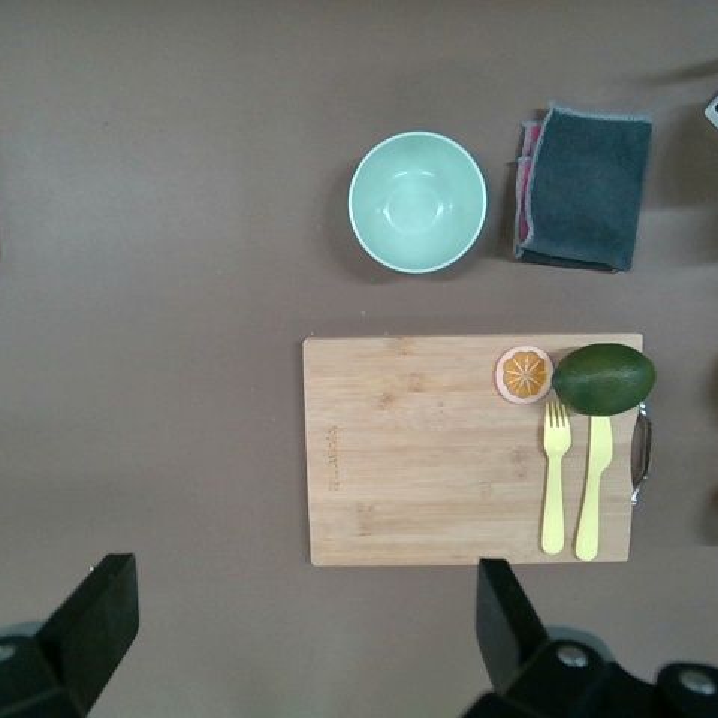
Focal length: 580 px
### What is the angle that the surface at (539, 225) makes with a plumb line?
~57°

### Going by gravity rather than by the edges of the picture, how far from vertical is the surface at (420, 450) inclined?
~90°

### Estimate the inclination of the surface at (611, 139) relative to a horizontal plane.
~3°

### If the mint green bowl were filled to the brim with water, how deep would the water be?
~43mm

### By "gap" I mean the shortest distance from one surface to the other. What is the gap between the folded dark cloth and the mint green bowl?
~35mm

